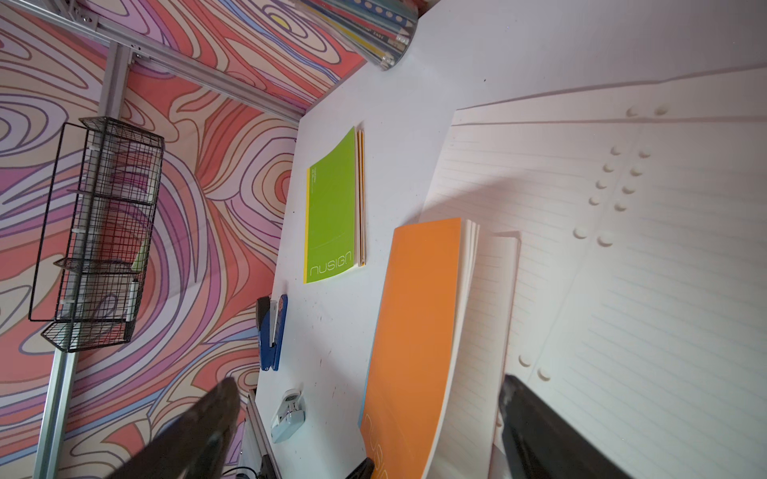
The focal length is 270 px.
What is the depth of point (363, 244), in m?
0.38
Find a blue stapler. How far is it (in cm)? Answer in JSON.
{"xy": [273, 310], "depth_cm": 58.9}
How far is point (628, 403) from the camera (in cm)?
14.3
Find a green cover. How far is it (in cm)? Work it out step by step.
Pixel: (331, 178)
Edges: (329, 276), (330, 151)
Size in pixels = sqrt((330 - 329)**2 + (276 - 151)**2) = 125 px
Real size ~ 21.2 cm
Depth = focal length * real size / size in pixels = 270 * 21.2 / 125 = 45.8 cm
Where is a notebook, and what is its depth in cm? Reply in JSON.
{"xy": [624, 175], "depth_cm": 15.9}
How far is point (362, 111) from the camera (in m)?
0.45
